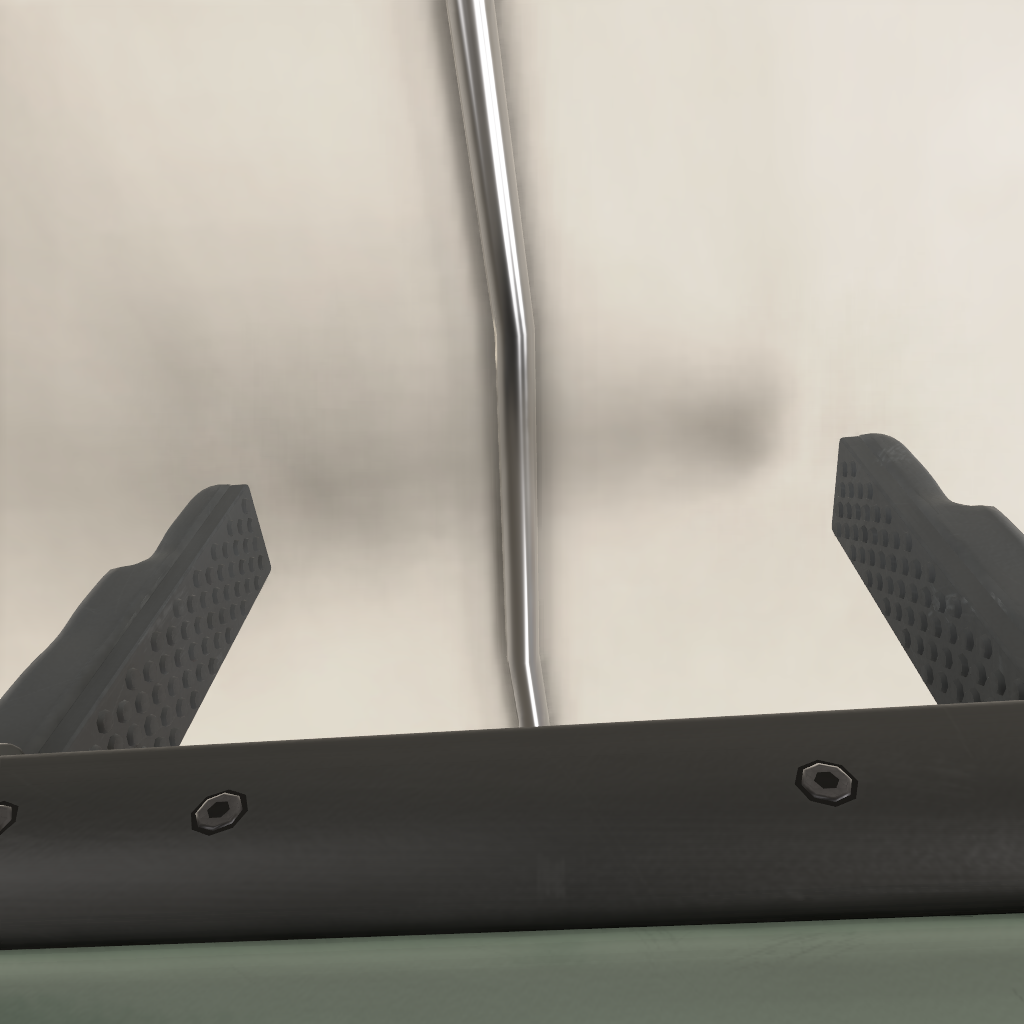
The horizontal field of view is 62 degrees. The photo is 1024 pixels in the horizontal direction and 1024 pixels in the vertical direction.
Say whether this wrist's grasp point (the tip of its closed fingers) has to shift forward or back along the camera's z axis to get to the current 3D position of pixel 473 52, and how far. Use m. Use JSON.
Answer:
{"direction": "back", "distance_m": 0.022}

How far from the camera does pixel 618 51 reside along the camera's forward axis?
14.8 centimetres

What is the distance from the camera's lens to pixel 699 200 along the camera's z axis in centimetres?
15.9

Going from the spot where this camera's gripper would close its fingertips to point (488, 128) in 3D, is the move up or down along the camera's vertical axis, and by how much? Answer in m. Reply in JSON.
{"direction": "up", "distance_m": 0.066}

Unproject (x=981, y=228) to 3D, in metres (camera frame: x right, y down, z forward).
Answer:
(0.089, -0.054, 0.159)

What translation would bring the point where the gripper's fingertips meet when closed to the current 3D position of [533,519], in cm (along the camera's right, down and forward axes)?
(-0.1, 0.3, 2.2)

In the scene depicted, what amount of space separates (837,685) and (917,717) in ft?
0.488

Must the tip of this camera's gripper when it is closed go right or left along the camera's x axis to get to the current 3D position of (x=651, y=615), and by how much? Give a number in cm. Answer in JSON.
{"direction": "right", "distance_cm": 2.8}

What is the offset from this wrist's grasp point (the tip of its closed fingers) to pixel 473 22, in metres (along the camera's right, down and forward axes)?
(-0.012, -0.080, -0.024)

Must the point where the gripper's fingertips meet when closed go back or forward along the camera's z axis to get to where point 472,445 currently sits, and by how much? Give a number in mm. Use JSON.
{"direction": "forward", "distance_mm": 21}

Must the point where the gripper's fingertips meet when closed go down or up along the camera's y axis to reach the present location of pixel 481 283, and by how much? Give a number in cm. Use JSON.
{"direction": "up", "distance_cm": 4.4}

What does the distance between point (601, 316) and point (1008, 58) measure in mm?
82

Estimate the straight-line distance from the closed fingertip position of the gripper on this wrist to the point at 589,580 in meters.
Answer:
0.042

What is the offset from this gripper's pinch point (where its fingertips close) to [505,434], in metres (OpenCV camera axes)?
(-0.007, -0.015, 0.012)

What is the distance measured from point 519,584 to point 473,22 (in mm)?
111

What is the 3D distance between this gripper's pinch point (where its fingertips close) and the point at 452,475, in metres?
0.031

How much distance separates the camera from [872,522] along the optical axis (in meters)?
0.141

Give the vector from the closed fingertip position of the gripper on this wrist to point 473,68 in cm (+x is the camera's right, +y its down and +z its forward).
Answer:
(-1.2, -7.4, -2.1)

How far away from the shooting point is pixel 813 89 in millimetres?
149

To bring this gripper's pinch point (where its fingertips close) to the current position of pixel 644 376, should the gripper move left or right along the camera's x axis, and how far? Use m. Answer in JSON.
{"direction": "right", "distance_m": 0.022}
